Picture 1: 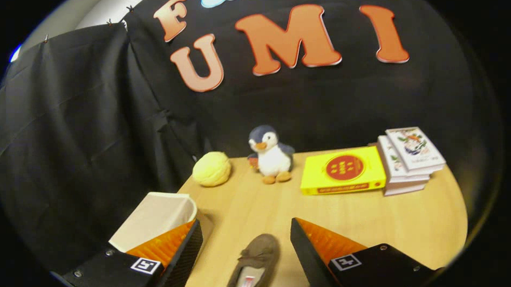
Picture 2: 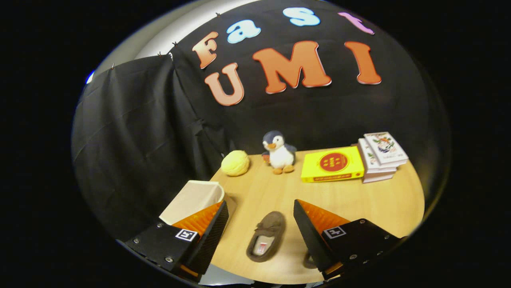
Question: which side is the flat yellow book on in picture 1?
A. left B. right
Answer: B. right

